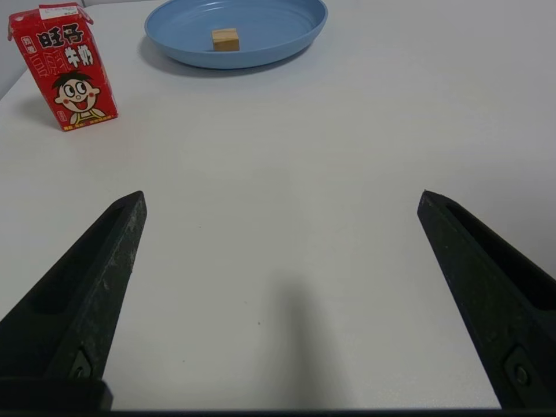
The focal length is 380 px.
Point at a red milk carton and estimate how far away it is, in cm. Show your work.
Location: (63, 67)
Opposite edges: (31, 74), (100, 55)
Apparent span = √((100 - 31)² + (74 - 55)²) = 72 px
True span ≈ 5.2 cm
Depth = focal length · true span / apparent span = 380 · 5.2 / 72 = 27.4 cm
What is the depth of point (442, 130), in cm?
28.6
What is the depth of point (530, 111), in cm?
29.7
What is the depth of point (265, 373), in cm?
16.9
